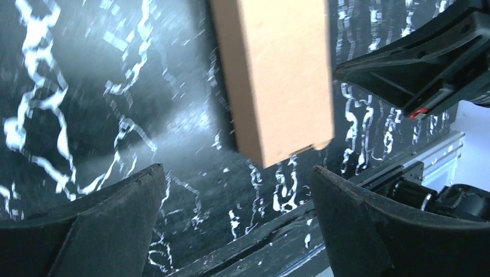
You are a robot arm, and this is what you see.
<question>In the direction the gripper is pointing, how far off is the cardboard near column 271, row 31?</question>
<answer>around 4.6 in</answer>
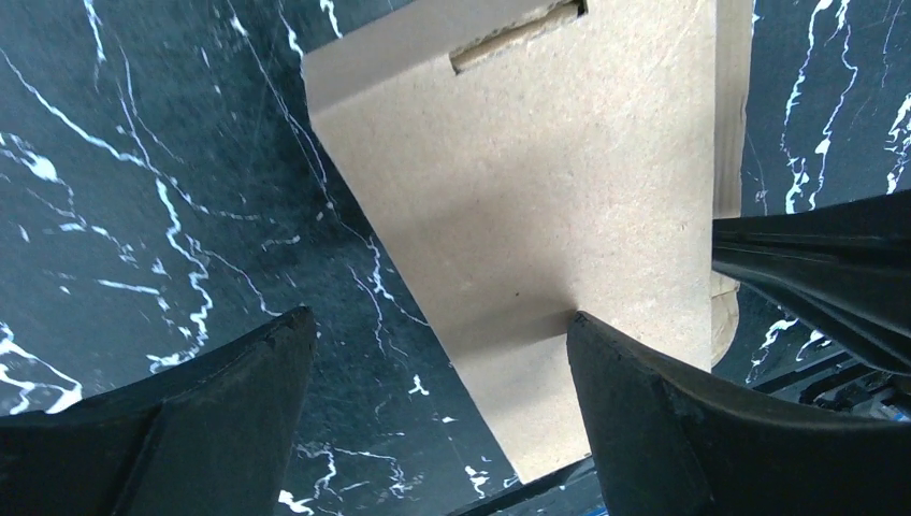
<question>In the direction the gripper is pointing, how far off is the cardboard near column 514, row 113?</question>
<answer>around 0.4 in</answer>
